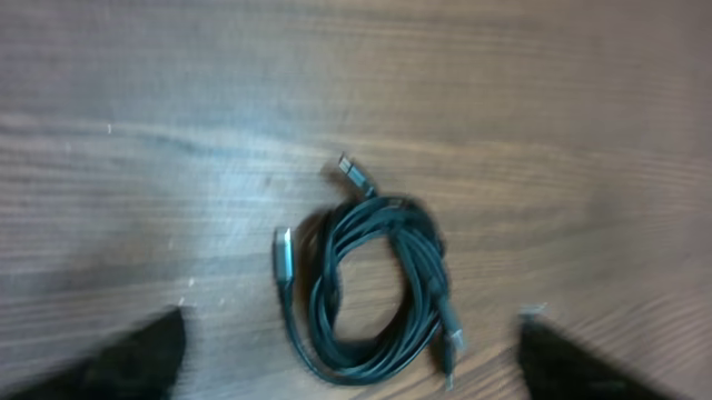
Checking: how far is point <31, 341> from my camera right now, in millimeters? Answer in JSON.
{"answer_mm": 162}
Is it point <562, 66> or point <168, 299> that's farther from the camera? Answer in JSON.
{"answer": "point <562, 66>"}
For this image, determine the depth of point <303, 282>. [millimeters] Answer in JSON.
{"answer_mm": 221}
How much further from the camera does point <423, 199> appear to be than point <71, 23>, in millimeters? Answer in JSON.
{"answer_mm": 89}
